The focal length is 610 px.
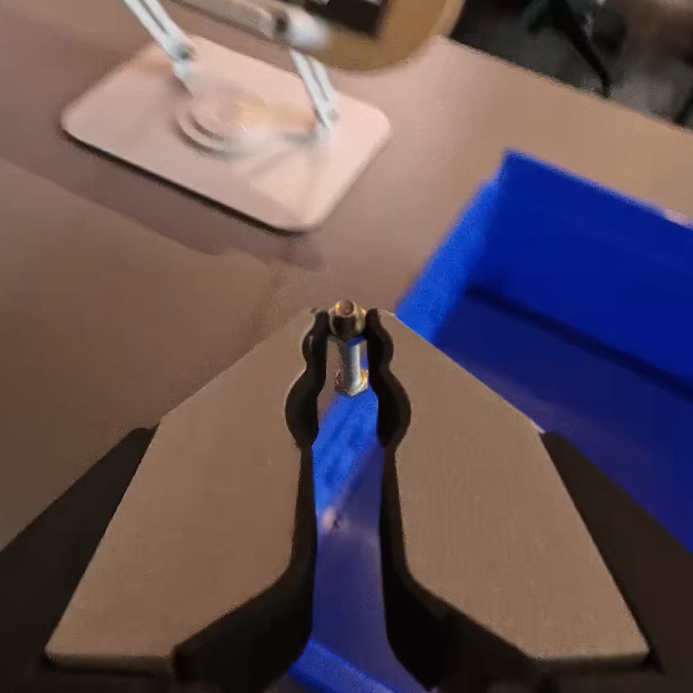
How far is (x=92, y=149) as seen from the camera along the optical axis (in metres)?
0.475

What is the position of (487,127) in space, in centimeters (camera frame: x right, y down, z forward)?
(12.3, -18.8, 53.9)

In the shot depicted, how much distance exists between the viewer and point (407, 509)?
0.081 metres

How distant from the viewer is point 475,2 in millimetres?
2136

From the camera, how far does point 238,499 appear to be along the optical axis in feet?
0.268

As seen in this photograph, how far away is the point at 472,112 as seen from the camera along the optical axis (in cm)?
54.9

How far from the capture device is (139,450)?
0.091 m

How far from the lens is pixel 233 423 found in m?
0.096

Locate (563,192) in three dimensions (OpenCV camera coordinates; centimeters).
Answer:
(12.6, -8.8, 35.6)

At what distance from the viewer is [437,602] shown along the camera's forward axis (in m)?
0.068

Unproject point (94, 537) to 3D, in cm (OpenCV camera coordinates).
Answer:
(-3.2, 2.4, 7.6)

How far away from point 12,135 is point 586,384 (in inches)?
18.07

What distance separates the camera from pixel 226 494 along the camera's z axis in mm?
83
